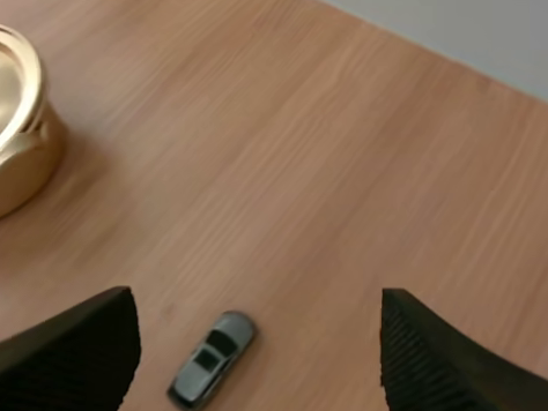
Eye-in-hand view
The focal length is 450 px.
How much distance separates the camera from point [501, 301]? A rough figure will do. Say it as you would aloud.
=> thirty-one centimetres
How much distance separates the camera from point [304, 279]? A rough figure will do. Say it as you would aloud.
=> thirty-three centimetres
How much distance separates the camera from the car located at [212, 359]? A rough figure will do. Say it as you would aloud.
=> twenty-nine centimetres
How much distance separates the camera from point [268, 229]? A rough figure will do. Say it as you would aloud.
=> thirty-five centimetres
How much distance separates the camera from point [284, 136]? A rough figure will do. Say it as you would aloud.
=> thirty-nine centimetres
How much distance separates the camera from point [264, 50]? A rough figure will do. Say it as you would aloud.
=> forty-three centimetres
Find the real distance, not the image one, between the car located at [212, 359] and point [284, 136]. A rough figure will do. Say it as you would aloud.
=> nineteen centimetres
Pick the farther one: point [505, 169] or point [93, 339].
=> point [505, 169]
